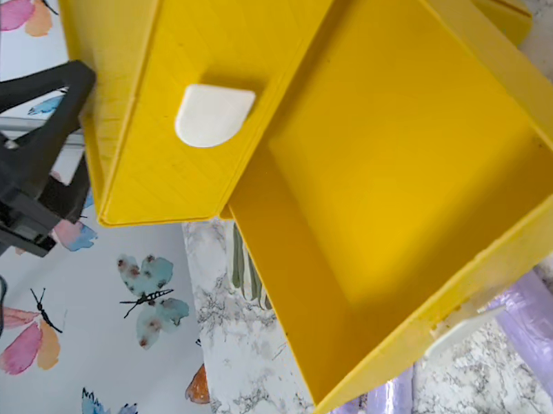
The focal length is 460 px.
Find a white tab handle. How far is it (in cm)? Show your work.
Position in the image: (216, 114)
Endpoints: (177, 112), (243, 122)
Size in pixels = sqrt((243 - 177)**2 + (122 - 112)**2) = 67 px
True size ~ 3.3 cm
Depth = focal length * true size / size in pixels = 460 * 3.3 / 67 = 22.7 cm
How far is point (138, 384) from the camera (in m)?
0.72
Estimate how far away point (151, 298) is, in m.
0.78
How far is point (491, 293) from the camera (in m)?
0.21
